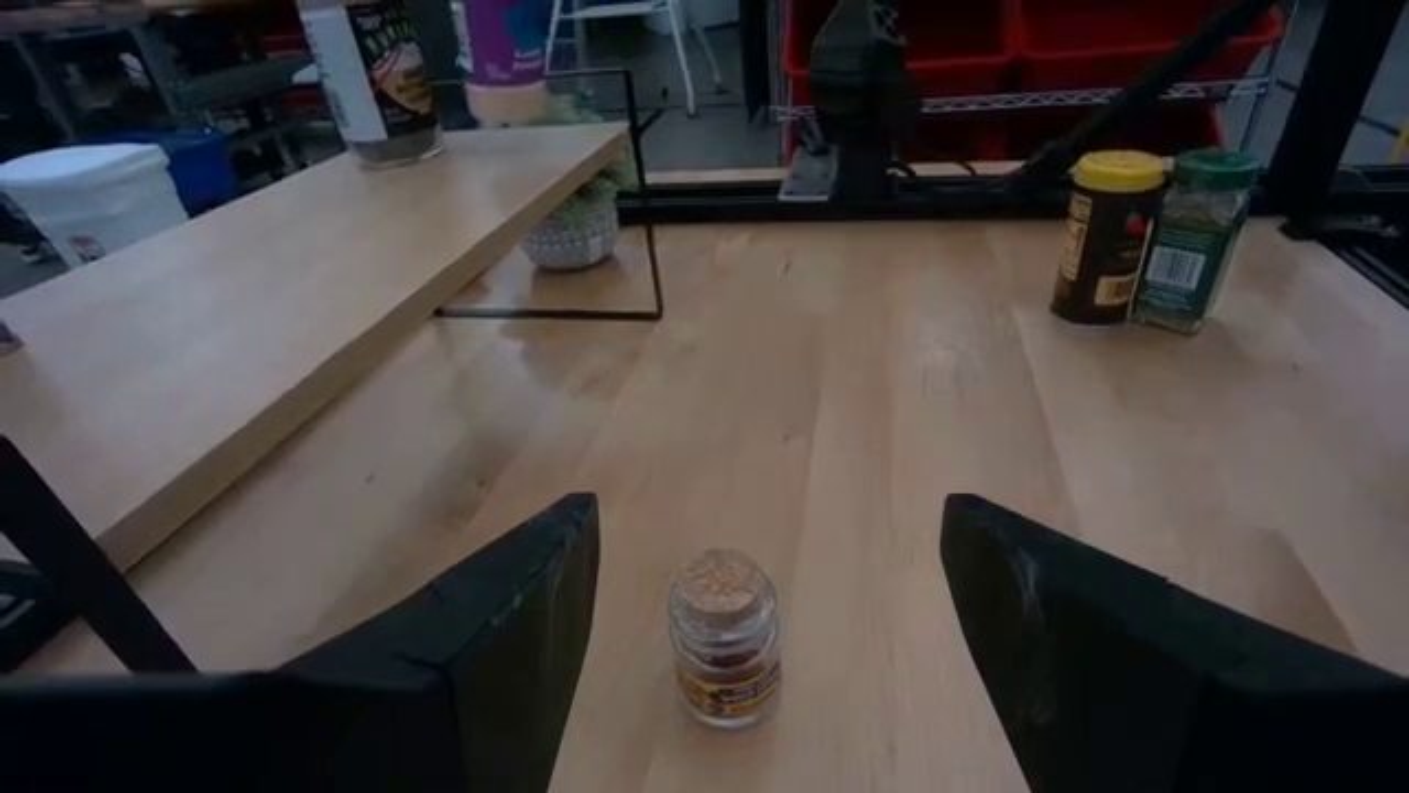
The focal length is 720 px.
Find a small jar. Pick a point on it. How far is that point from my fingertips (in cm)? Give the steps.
Where the fingertips would meet: at (775, 528), depth ≈ 11.0 cm
Small jar: at (723, 639), depth ≈ 24.1 cm
Forward = object depth - fingertip depth = 24.1 - 11.0 = 13.1 cm
Right of the fingertips ≈ -0.5 cm
Down from the fingertips ≈ 6.1 cm
Straight-line distance = √(forward² + right² + down²) = √(13.1² + (-0.5)² + 6.1²) = 14.5 cm
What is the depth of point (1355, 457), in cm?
35.3
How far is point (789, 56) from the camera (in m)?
1.840
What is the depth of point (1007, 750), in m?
0.248
